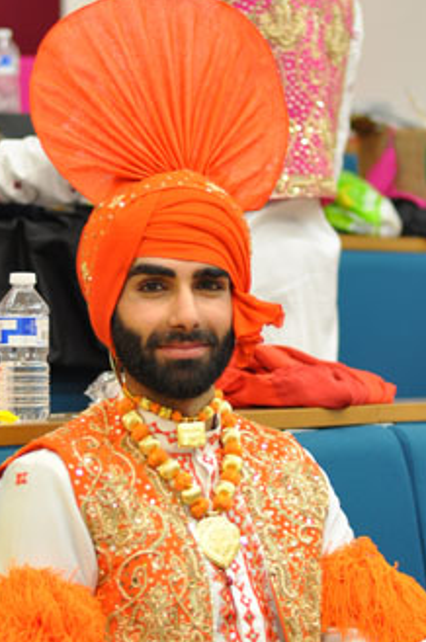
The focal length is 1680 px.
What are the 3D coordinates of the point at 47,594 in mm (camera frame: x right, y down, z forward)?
(-182, 302, 1863)

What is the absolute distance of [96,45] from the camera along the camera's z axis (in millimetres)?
2310

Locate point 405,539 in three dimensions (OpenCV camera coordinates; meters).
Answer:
(0.31, 0.35, 2.68)

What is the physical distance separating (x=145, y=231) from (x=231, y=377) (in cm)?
64

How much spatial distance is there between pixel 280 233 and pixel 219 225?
0.99 metres

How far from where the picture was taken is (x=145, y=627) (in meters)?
2.00

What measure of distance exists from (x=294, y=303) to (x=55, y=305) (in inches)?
18.0

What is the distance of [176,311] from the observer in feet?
6.95

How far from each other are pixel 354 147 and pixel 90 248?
9.36 ft

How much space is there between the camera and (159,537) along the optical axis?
2027mm

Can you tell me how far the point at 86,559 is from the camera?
78.7 inches

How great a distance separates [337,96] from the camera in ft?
10.7

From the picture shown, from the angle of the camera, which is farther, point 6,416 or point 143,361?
point 6,416

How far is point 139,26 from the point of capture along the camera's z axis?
2312 mm

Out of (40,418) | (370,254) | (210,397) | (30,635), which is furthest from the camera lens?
(370,254)

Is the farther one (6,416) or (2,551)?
(6,416)

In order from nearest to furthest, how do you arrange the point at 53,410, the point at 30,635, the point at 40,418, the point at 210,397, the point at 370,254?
the point at 30,635, the point at 210,397, the point at 40,418, the point at 53,410, the point at 370,254

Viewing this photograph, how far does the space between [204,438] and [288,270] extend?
1.06 m

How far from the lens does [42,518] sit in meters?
1.98

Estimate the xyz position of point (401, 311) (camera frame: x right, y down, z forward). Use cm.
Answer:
(46, -2, 409)

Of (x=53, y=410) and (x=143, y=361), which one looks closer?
(x=143, y=361)

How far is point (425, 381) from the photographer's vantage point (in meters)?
4.13

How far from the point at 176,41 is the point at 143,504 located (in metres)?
0.66
